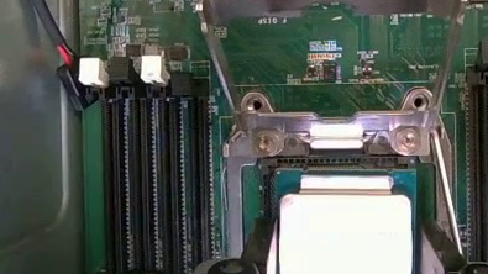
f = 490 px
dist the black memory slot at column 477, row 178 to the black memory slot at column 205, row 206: 92 mm.
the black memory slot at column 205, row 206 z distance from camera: 167 mm.
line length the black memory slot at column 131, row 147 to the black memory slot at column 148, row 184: 14 mm.
